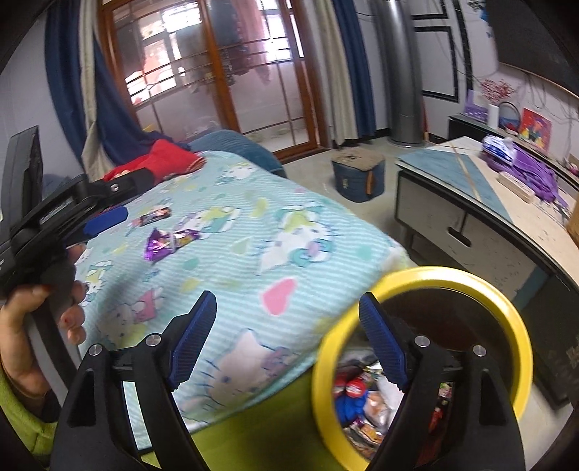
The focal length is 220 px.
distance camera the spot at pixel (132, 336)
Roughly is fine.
about 18 cm
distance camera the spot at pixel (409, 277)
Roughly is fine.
about 25 cm
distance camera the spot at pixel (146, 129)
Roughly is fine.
about 140 cm
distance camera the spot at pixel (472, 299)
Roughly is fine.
about 21 cm
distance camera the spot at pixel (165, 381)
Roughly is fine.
about 6 cm
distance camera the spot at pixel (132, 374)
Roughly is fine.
about 6 cm
